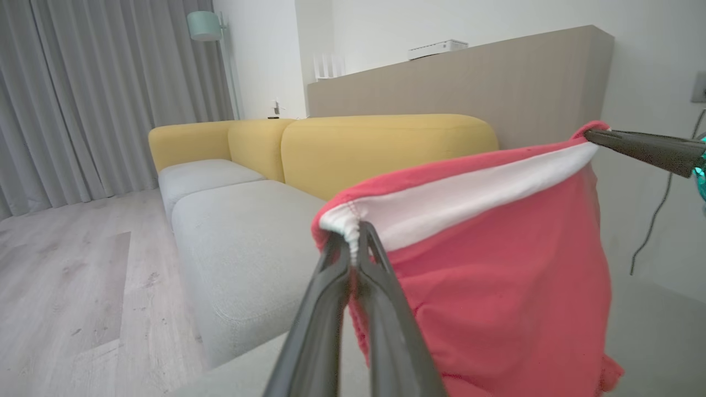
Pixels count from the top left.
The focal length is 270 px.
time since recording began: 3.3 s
Which sits in front relative to the camera, the floor at (66, 286) or the surface at (206, 76)? The floor at (66, 286).
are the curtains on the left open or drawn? drawn shut
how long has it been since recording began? it's been 3.3 seconds since recording began.
Next, the distance between the surface at (84, 117) and the floor at (66, 286). About 221 centimeters.
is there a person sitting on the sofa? no, nobody's sitting on the sofa.
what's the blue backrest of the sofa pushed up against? the sofa's backrest is actually yellow, and there's a light wood-toned panel behind it.
